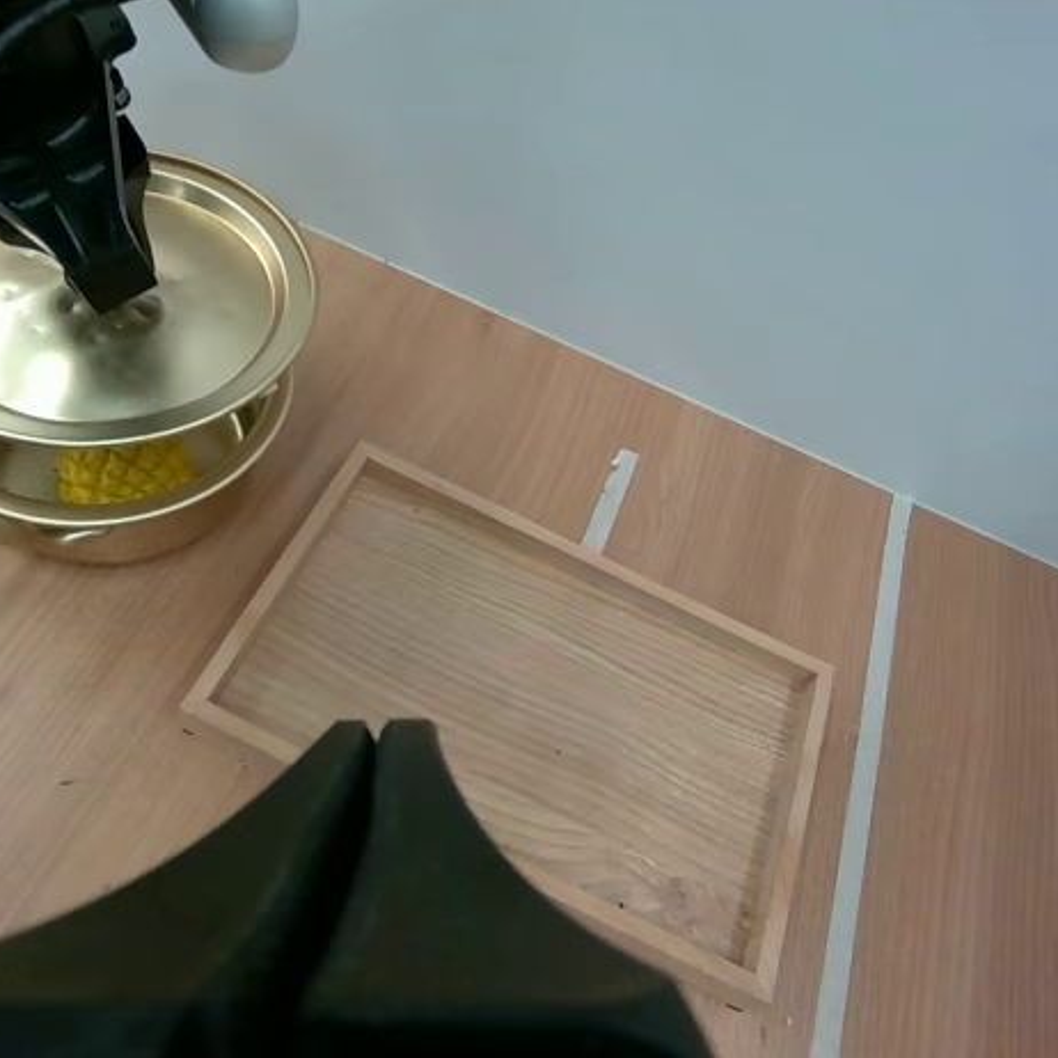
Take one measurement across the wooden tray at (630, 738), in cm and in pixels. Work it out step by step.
True size ≈ 26.0 cm
Edges: (275, 567), (800, 847)
Size in pixels = √((800 - 275)² + (847 - 567)²) = 595 px
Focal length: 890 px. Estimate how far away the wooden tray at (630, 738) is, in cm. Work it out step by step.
Distance = focal length × true size / size in pixels = 890 × 26.0 / 595 = 38.9 cm
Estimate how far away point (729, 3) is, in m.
0.357
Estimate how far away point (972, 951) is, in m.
0.393
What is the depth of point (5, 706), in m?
0.366
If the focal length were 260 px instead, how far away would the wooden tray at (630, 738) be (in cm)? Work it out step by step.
Distance = focal length × true size / size in pixels = 260 × 26.0 / 595 = 11.4 cm
